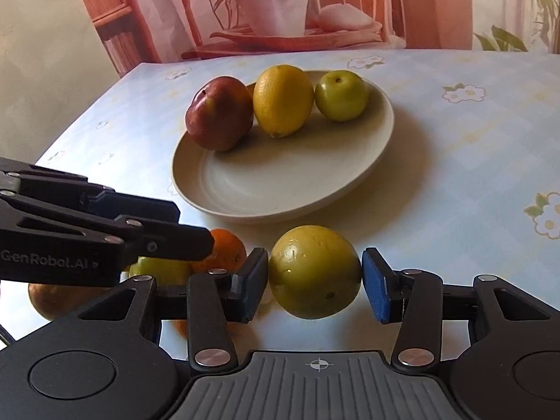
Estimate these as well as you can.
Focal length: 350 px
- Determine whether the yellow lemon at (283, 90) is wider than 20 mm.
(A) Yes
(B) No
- A
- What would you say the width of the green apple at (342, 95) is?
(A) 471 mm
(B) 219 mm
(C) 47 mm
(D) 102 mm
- C
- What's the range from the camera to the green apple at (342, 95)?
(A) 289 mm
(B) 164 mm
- A
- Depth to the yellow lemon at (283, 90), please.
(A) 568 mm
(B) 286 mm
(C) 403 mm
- B
